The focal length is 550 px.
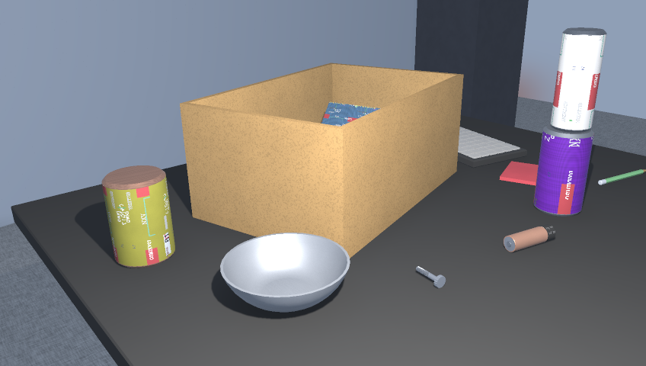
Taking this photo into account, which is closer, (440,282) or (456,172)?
(440,282)

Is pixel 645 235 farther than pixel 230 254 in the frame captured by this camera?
Yes

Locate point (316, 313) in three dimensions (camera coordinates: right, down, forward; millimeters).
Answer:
(-7, 137, 580)

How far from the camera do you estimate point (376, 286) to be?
0.63 m

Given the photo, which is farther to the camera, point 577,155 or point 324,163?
point 577,155

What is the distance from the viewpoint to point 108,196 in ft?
2.12

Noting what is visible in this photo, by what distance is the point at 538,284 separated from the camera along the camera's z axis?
624 millimetres

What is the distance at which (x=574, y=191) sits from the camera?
77.4 cm

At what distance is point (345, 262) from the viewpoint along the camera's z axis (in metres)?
0.60

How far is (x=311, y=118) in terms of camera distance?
1009mm

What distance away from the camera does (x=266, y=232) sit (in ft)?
2.42

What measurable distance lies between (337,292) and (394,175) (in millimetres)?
207

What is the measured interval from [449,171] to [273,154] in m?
0.38

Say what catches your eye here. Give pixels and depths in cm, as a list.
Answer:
- can (139, 216): 64.8 cm
- bolt (437, 280): 61.5 cm
- pencil (621, 177): 91.5 cm

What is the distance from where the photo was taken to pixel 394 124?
725mm

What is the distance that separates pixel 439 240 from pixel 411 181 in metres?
0.12

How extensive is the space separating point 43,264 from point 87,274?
2.20 meters

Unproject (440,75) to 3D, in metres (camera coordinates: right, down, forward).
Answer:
(0.197, -0.179, 0.923)
